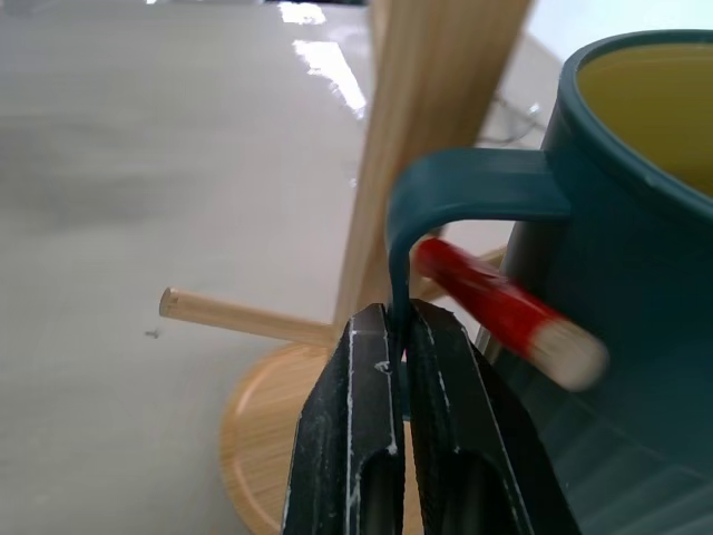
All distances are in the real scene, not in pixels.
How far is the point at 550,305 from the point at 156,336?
0.24 metres

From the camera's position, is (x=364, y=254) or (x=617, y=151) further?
(x=364, y=254)

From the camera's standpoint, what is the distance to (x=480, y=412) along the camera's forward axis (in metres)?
0.06

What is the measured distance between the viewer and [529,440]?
62mm

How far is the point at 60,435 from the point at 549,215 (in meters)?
0.26

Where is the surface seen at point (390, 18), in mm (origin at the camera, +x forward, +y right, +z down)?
(91, 8, -52)

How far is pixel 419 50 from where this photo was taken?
0.09 metres

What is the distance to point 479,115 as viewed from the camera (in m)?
0.10

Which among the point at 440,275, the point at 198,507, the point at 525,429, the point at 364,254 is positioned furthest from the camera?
the point at 198,507

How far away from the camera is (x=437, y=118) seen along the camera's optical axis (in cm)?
10.1

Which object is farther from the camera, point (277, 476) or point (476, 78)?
point (277, 476)

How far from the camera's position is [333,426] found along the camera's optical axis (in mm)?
63

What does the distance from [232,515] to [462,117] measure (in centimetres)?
20.7

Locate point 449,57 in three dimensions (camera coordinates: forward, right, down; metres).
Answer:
(0.092, 0.021, -0.044)

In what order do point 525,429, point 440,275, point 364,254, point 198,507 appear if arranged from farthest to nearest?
point 198,507, point 364,254, point 440,275, point 525,429

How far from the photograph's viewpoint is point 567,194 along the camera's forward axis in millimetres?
73

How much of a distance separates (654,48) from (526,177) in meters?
0.05

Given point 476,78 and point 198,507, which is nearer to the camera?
point 476,78

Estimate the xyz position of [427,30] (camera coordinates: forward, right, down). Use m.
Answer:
(0.088, 0.015, -0.048)

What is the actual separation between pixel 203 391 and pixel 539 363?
0.705ft

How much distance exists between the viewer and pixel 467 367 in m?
0.07

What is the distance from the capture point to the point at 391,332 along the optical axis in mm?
81
